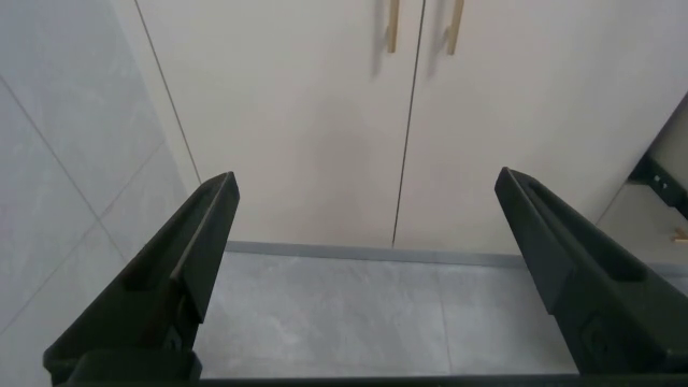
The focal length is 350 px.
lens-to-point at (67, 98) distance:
16.6 inches
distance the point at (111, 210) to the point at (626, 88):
31.8 inches
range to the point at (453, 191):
28.0 inches
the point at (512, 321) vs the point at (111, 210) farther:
The point at (512, 321)
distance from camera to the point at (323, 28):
19.8 inches
